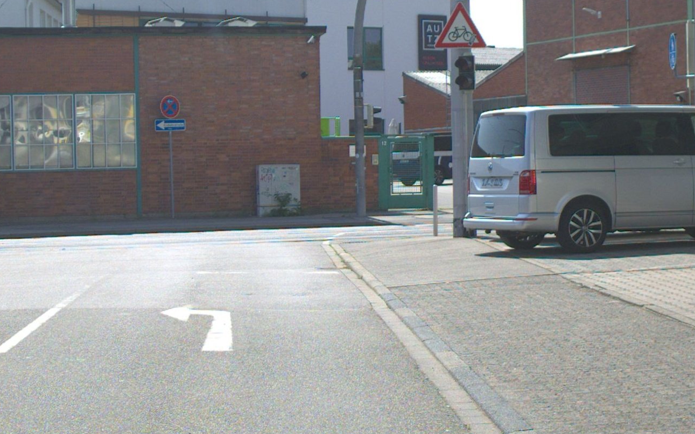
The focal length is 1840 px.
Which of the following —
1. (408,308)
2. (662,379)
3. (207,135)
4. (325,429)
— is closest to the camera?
(325,429)

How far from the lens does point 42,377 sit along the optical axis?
40.9ft

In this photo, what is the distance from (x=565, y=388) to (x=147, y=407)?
267 centimetres

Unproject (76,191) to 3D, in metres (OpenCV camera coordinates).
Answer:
(-7.12, -0.66, 48.31)

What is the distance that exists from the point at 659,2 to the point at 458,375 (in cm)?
5275

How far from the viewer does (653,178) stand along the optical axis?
2440 centimetres

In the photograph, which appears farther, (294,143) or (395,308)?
(294,143)

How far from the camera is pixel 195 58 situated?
48981 mm

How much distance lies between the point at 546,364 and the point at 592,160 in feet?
37.2

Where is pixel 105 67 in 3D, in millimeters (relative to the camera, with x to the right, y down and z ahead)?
(-6372, -3925, 48416)

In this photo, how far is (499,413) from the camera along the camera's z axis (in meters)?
11.0

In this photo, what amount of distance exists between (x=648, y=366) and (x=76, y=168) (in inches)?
1456

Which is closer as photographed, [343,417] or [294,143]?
[343,417]

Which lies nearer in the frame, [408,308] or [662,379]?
[662,379]

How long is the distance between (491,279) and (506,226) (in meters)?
3.79

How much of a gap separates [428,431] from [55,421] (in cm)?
213

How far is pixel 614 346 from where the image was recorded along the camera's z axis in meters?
13.6

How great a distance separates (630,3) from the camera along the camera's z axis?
6586cm

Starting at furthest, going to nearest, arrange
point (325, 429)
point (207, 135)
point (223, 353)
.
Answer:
point (207, 135) → point (223, 353) → point (325, 429)

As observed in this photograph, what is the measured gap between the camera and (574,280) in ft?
66.1

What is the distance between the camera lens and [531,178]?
24137mm

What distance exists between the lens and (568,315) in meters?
16.3

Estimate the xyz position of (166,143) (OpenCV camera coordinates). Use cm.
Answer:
(-482, -193, 4887)
